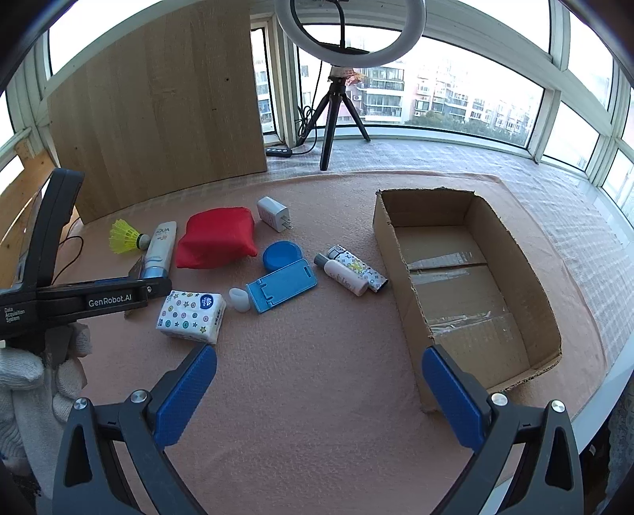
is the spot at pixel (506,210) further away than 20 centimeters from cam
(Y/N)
Y
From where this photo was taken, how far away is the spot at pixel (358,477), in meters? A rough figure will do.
0.16
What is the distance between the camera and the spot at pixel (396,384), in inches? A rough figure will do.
8
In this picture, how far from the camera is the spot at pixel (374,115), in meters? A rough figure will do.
0.53
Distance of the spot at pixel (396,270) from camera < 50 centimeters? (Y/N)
Y
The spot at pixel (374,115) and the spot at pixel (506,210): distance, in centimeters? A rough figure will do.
40
